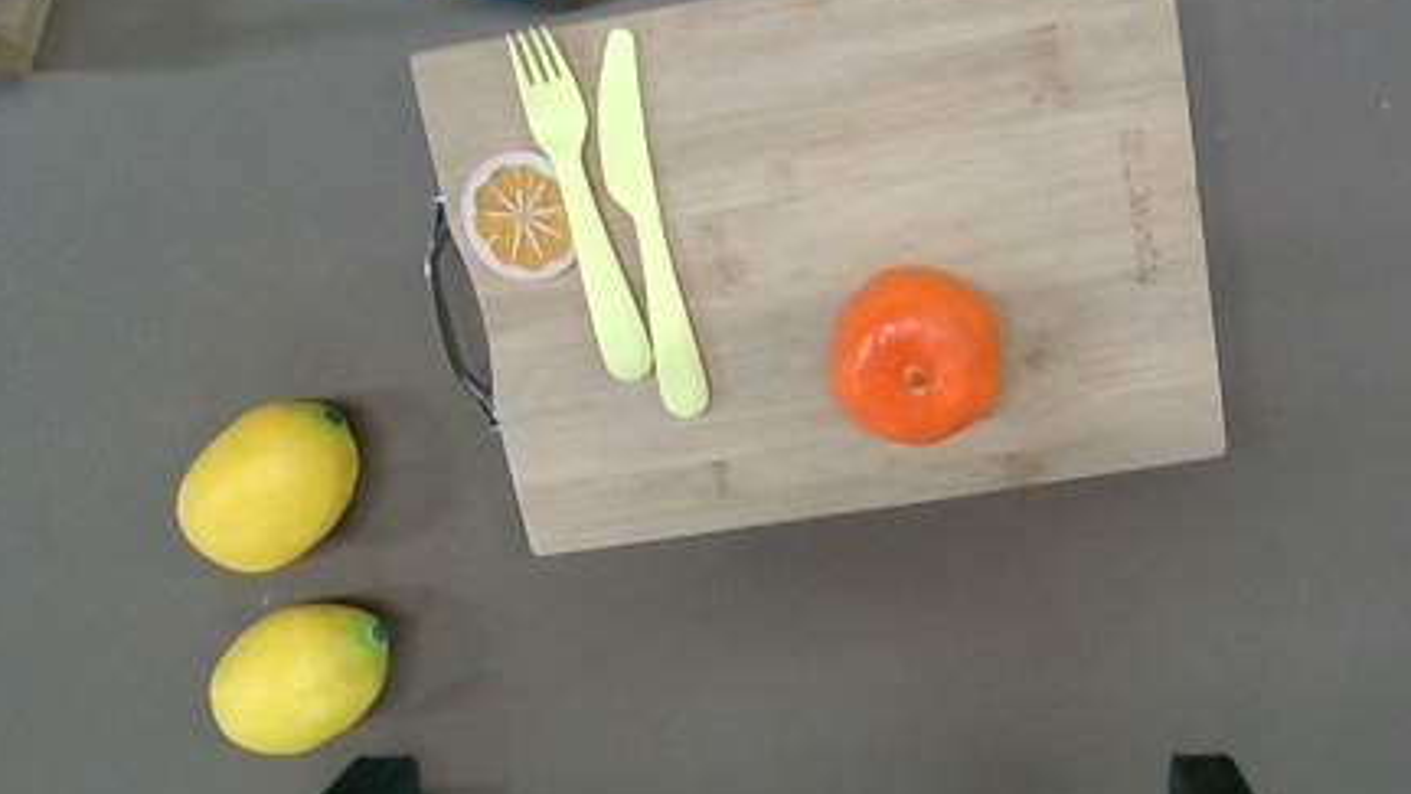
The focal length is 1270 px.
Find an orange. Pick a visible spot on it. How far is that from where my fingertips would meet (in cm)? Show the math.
Where the fingertips would meet: at (800, 783), depth ≈ 16.4 cm
Orange: at (916, 347), depth ≈ 50.7 cm
Ahead = object depth − fingertip depth = 50.7 − 16.4 = 34.3 cm
Right of the fingertips ≈ 2.5 cm
Down from the fingertips ≈ -4.5 cm
Distance = √(ahead² + right² + down²) = √(34.3² + 2.5² + (-4.5)²) = 34.7 cm
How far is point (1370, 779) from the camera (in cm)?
62.0
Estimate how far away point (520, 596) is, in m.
0.612
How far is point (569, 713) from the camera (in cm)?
62.6
